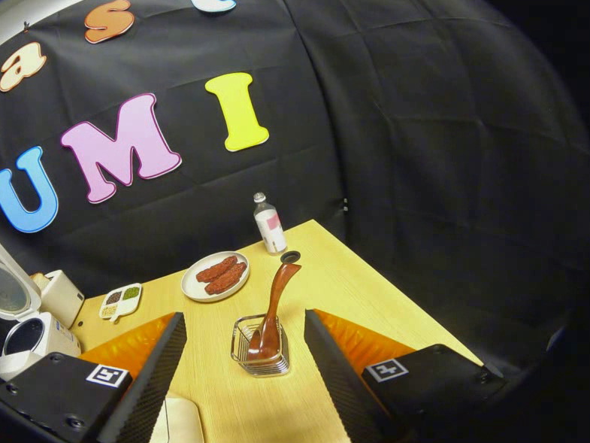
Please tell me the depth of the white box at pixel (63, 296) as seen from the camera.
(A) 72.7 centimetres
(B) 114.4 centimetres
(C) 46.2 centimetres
C
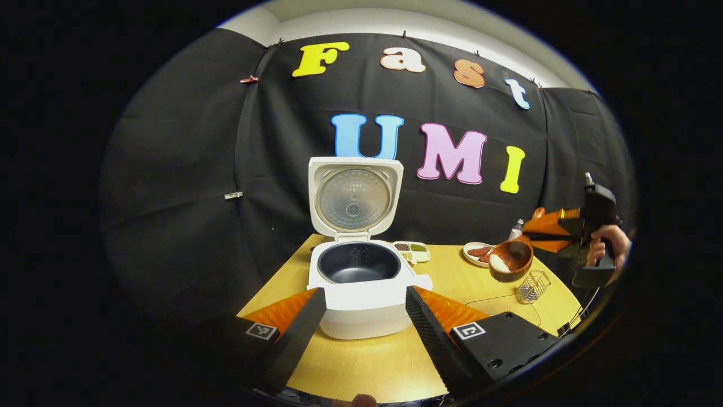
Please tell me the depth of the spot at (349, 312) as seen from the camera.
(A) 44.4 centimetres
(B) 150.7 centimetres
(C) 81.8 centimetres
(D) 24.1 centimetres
D
